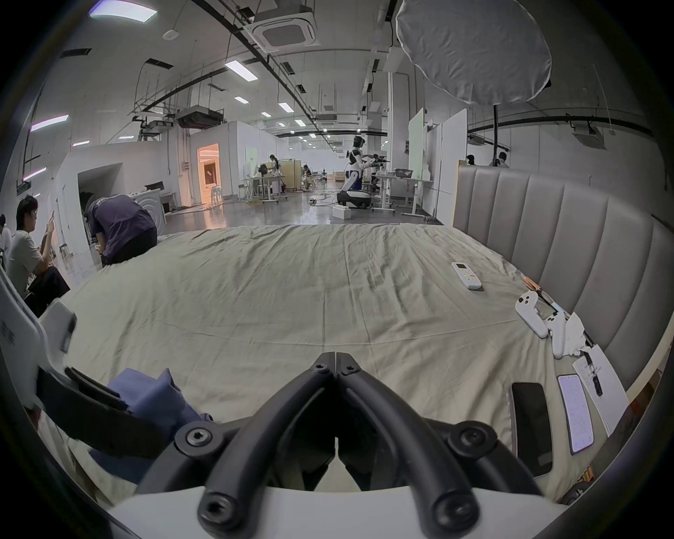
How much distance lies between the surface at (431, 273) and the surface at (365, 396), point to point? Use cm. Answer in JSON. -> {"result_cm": 51.2}
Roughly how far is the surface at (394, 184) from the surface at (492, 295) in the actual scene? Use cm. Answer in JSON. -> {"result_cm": 496.2}
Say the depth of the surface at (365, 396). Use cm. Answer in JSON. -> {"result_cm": 6.8}
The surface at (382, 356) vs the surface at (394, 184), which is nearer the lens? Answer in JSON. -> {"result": "surface at (382, 356)"}
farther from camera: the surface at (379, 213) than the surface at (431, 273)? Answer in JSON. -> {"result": true}
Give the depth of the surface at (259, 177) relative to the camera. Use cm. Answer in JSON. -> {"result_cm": 538.7}
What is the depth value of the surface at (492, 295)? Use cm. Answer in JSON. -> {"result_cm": 40.4}
